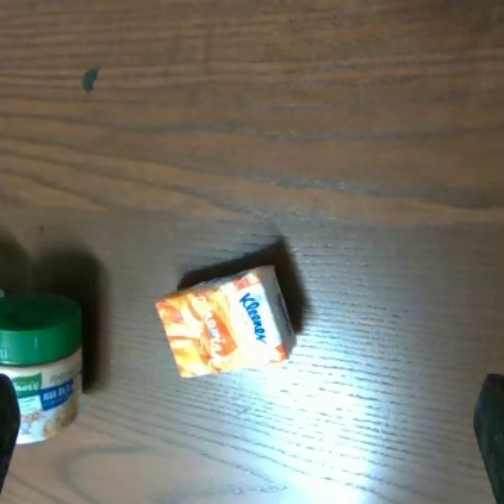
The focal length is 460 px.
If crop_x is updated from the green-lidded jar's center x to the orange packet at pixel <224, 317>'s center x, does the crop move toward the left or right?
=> right
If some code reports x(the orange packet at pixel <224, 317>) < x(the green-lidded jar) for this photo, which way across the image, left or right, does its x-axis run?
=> left
